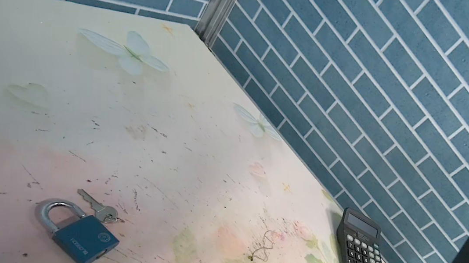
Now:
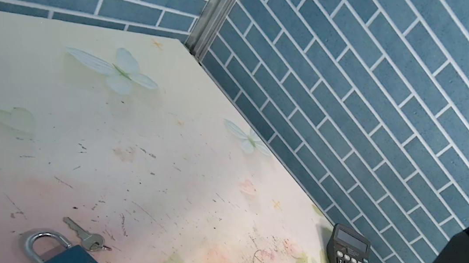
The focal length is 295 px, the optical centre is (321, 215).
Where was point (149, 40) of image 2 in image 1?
[160, 24]
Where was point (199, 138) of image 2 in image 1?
[209, 121]
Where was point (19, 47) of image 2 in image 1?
[34, 26]
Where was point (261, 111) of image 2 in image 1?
[270, 97]
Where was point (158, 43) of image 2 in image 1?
[169, 27]
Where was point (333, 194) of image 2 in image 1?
[343, 180]
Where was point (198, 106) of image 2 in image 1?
[208, 90]
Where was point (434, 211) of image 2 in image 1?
[445, 195]
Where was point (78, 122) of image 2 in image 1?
[91, 100]
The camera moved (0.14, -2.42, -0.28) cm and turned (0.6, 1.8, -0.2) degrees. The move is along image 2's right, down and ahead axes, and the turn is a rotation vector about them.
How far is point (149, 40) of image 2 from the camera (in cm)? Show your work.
Match in image 1: (160, 24)
Lens distortion: small, but non-square pixels can throw off triangulation
Depth ≈ 56.0 cm
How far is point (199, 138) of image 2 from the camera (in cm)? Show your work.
Match in image 1: (209, 121)
Lens distortion: small, but non-square pixels can throw off triangulation
Depth ≈ 51.1 cm
